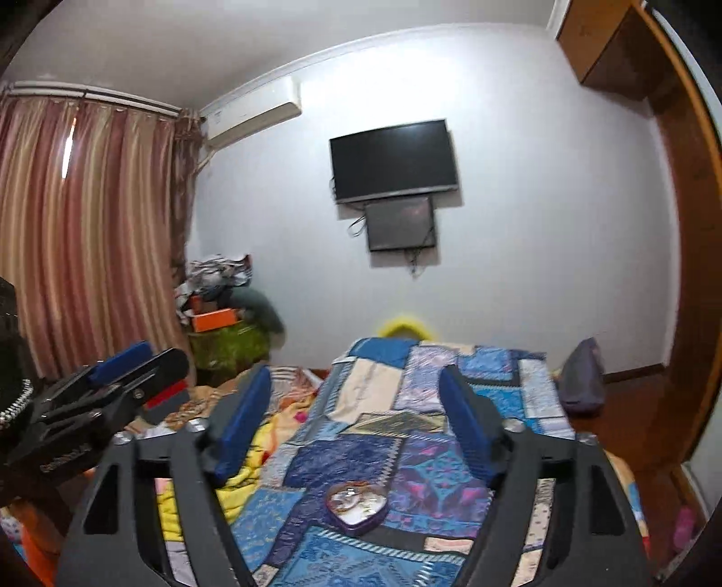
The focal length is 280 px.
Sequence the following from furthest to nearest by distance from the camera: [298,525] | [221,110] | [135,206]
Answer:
[221,110]
[135,206]
[298,525]

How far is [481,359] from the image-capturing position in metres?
0.867

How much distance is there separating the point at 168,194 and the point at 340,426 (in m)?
2.149

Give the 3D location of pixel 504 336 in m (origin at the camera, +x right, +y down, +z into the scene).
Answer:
(0.910, 0.222, 1.477)

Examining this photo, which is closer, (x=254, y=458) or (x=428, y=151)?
(x=254, y=458)

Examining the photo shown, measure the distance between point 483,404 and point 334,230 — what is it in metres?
1.702

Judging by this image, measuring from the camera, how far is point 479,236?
1430 millimetres

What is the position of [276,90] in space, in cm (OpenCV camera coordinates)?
(-53.5, -147.9, 151.9)

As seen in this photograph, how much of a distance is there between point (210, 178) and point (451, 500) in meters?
2.541

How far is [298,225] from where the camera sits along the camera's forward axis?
1797 mm

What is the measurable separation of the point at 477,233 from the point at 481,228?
36mm

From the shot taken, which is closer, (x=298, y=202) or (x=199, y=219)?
(x=298, y=202)

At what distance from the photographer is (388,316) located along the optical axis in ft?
5.585

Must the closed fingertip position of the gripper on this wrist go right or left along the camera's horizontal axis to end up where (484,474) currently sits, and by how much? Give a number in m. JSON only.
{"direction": "right", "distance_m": 0.041}

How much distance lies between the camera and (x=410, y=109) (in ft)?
4.600

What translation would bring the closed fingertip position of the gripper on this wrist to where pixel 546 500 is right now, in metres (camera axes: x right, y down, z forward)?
(0.292, 0.267, 0.128)

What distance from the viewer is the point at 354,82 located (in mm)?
1470

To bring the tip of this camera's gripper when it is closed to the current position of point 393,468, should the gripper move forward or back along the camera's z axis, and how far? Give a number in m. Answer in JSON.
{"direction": "forward", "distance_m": 0.309}

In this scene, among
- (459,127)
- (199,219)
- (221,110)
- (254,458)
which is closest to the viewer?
(254,458)

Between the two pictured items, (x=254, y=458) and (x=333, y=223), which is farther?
(x=333, y=223)

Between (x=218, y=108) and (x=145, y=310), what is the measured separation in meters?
1.791

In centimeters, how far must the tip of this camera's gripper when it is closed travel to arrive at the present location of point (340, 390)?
71.6

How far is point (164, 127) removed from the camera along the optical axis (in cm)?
165.5

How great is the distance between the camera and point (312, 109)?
1.605 m

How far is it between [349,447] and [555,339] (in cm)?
151.4

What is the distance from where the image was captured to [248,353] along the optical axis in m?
1.758

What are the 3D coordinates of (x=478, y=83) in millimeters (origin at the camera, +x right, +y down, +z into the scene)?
(786, -1335, 1213)
